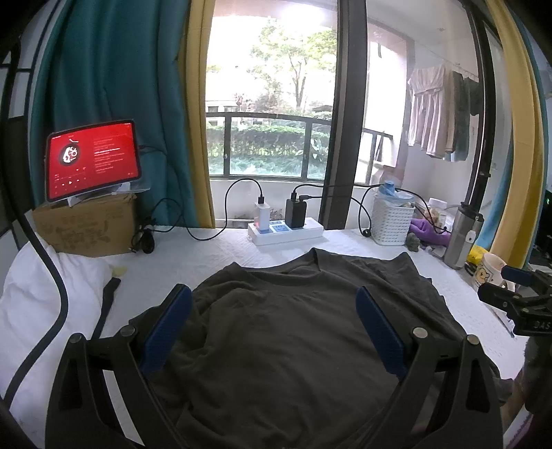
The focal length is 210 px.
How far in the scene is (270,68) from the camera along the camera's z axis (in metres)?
1.602

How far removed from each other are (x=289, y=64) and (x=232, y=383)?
89.37 inches

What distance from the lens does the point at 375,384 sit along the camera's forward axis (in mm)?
191

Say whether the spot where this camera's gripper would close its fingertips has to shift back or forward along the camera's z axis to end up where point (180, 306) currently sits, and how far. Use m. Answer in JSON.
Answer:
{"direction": "back", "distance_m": 0.038}

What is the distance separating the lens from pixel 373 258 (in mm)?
442

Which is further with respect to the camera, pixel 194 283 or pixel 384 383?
pixel 194 283

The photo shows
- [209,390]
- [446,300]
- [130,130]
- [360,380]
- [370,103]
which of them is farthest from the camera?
[370,103]

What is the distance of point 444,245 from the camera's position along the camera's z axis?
49.0 centimetres

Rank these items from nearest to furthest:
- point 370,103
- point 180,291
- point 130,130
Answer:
point 180,291
point 130,130
point 370,103

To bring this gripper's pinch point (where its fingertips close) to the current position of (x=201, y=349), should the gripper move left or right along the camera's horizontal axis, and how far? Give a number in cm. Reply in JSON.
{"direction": "left", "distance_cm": 8.9}

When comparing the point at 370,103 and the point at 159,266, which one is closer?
the point at 159,266

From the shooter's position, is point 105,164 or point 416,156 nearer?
point 105,164

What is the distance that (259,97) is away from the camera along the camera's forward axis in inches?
68.00

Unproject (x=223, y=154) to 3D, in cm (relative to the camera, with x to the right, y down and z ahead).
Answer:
(-48.5, -70.0, 188.6)

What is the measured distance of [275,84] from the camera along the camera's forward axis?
1692mm

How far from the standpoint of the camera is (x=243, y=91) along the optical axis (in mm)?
1675

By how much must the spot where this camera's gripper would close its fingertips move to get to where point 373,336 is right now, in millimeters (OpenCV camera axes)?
(46, 15, -49)

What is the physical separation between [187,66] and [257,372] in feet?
1.699

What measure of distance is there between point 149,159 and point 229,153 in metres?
1.555

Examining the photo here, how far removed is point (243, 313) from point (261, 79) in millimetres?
2043

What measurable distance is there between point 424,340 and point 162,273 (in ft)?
1.331

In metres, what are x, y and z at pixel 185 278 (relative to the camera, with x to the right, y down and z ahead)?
(-0.164, 0.091, 0.360)

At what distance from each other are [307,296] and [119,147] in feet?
1.683

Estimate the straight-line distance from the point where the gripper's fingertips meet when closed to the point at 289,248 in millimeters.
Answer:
362

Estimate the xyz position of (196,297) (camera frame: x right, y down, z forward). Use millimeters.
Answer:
(-119, 105, 301)

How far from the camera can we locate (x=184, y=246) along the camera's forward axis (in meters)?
0.454

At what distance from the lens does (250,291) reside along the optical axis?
34.1cm
